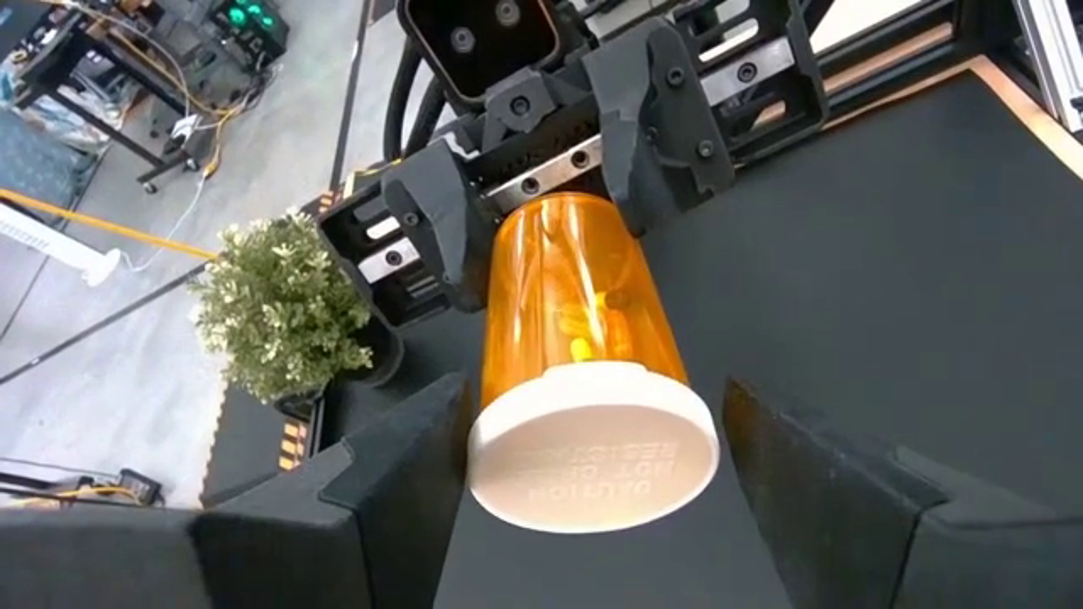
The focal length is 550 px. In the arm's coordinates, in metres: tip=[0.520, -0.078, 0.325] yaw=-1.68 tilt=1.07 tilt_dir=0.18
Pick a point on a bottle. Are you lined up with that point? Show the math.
Bottle: at (582, 366)
Going straight down, the gripper lands at: (597, 406)
Error right in the picture ≈ 0.007 m (as if seen from straight overhead; perspective puts the point's pixel left of the landing spot)
Error up in the picture ≈ -0.004 m
Picture right, in the arm's axes = (cos(yaw), sin(yaw)) = (cos(-1.68), sin(-1.68)) = (-0.109, -0.994)
Picture up, in the arm's axes = (-sin(yaw), cos(yaw)) = (0.994, -0.109)
Move = error right · picture right + error up · picture up = 0.007 · (-0.109, -0.994) + (-0.004) · (0.994, -0.109) = (-0.005, -0.007) m
Target = tip + move = (0.520, -0.078) + (-0.005, -0.007) = (0.515, -0.085) m
Length of the move = √((-0.005)² + (-0.007)²) = 0.009 m
Lined up (within 0.02 m)? 0.009 < 0.02, so yes
